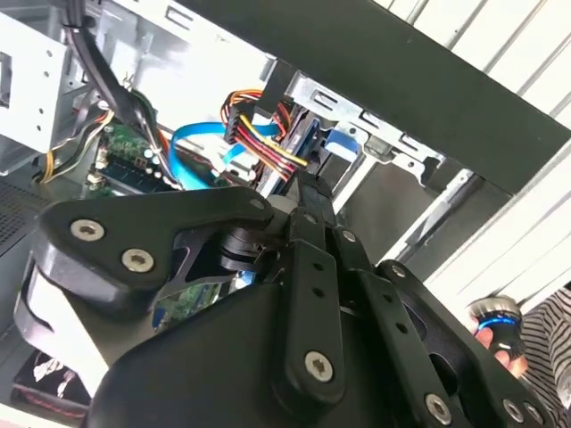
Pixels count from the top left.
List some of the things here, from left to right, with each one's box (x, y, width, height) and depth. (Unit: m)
black cable bundle: [32, 121, 67, 62], 0.341 m
black cable bundle: [63, 0, 75, 126], 0.200 m
green circuit board: [87, 185, 28, 14], 0.374 m
green circuit board: [105, 123, 44, 46], 0.343 m
black cable bundle: [132, 90, 45, 92], 0.266 m
green circuit board: [155, 284, 64, 48], 0.462 m
blue flat cable: [222, 144, 24, 21], 0.280 m

